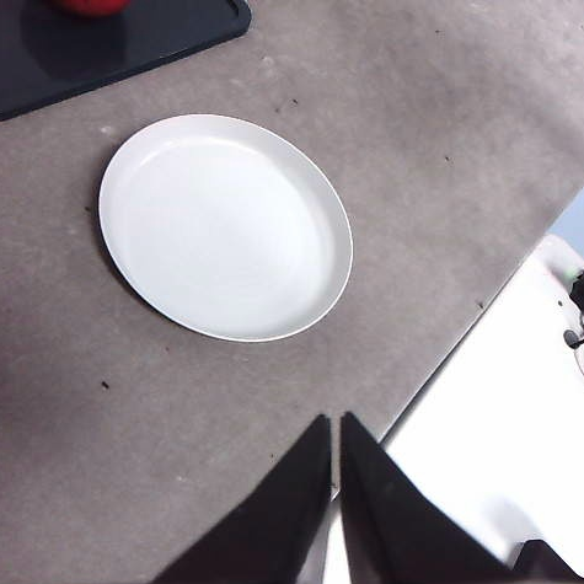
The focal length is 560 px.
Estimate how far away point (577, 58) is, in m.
0.785
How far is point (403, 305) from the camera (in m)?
0.471
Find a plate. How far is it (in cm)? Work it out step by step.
Location: (226, 230)
Endpoints: (116, 155), (336, 301)
Size in pixels = √((336 - 116)² + (301 - 155)²) = 264 px
Real size ≈ 18.9 cm
Depth = focal length · real size / size in pixels = 560 · 18.9 / 264 = 40.1 cm
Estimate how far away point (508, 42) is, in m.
0.719
